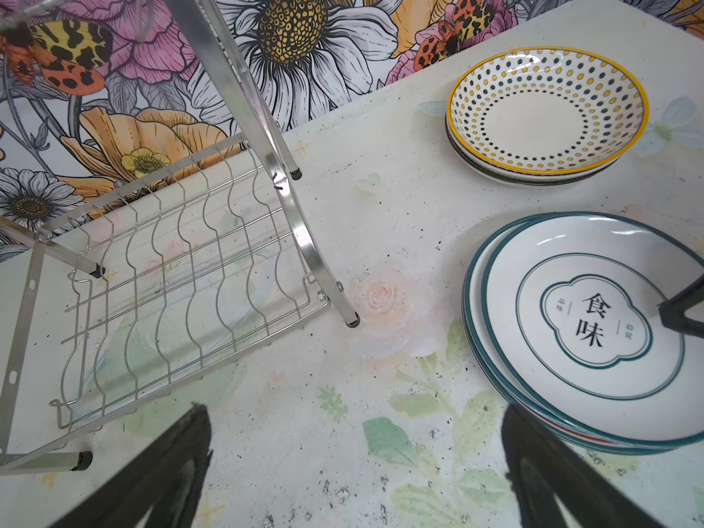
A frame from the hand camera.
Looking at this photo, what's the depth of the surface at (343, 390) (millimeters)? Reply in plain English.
In camera coordinates, the surface at (343, 390) has a depth of 299 millimeters.
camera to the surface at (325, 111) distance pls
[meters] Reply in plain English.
The z-distance from the camera to the surface at (325, 111) is 0.504 meters.
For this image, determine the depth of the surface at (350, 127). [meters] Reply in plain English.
The distance between the lens and the surface at (350, 127) is 0.466 meters.
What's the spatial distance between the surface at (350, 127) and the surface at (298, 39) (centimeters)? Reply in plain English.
distance from the surface at (350, 127) to the surface at (298, 39) is roughly 12.9 centimeters
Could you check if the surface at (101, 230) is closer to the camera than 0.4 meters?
no
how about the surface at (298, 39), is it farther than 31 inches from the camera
no
